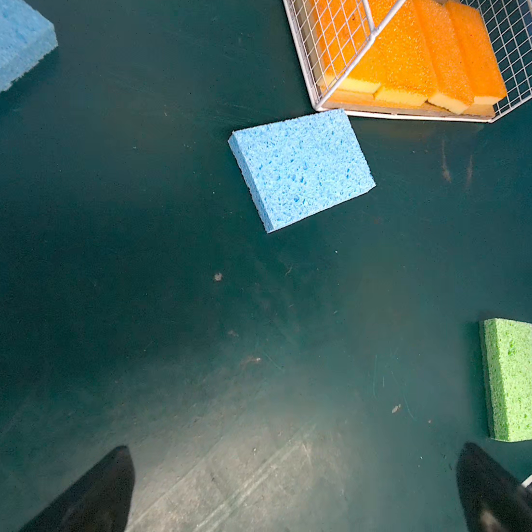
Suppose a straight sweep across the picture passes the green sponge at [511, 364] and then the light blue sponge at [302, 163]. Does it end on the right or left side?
left
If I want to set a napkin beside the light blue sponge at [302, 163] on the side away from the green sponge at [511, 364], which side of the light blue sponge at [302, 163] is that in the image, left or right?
left
